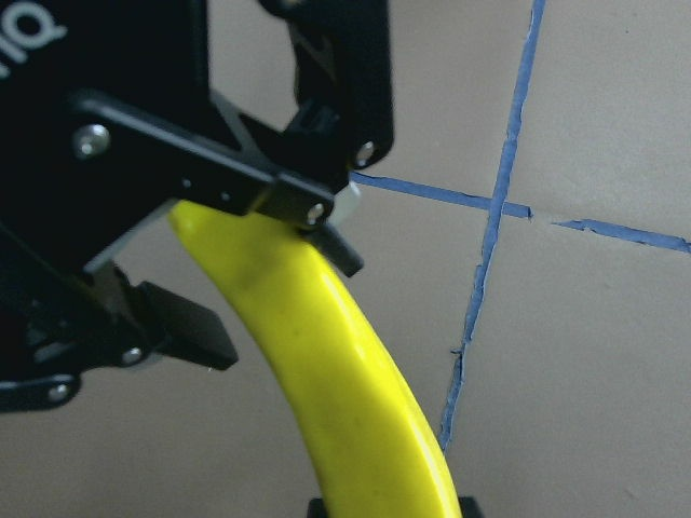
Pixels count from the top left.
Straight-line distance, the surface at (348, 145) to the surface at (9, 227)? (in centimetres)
About 7.0 cm.
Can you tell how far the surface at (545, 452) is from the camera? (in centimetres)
About 29.4 cm.
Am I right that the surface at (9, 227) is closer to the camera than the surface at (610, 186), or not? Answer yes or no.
Yes.
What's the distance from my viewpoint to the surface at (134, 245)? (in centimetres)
About 38.0 cm.
